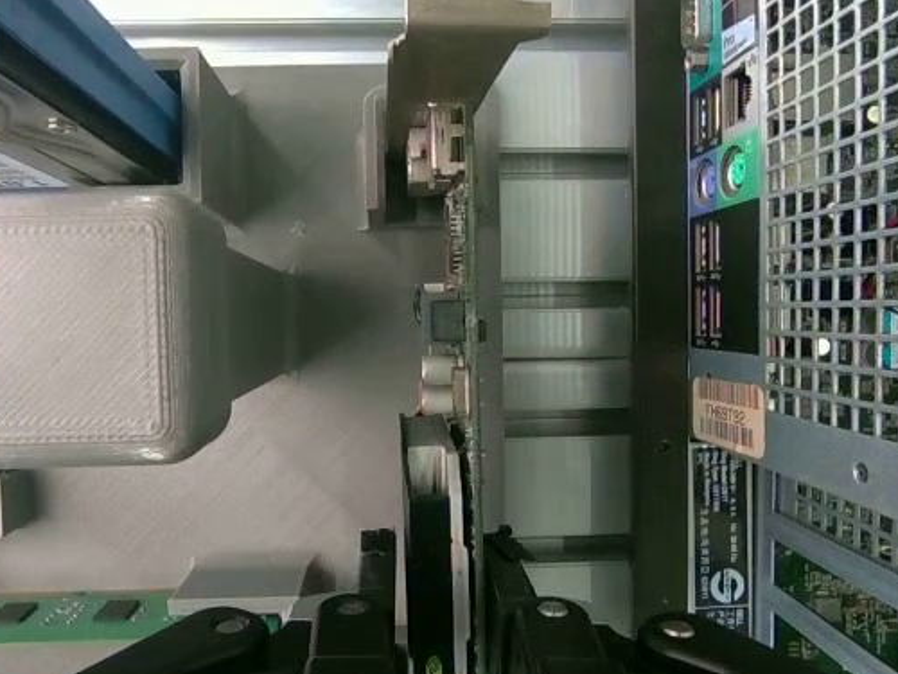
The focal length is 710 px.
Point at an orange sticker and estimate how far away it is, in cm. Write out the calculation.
Pixel: (728, 417)
Opposite edges: (727, 450), (730, 382)
Size in pixels = sqrt((730 - 727)**2 + (450 - 382)**2) = 68 px
True size ~ 1.8 cm
Depth = focal length * true size / size in pixels = 710 * 1.8 / 68 = 18.8 cm
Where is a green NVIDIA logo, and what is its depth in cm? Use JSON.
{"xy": [433, 664], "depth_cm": 13.6}
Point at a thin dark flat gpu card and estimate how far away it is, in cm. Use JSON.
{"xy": [440, 489], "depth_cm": 13.6}
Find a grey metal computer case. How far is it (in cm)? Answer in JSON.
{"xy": [875, 168], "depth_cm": 12.6}
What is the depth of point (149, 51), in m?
0.172
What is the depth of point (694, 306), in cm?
19.9
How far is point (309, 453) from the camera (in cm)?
21.3
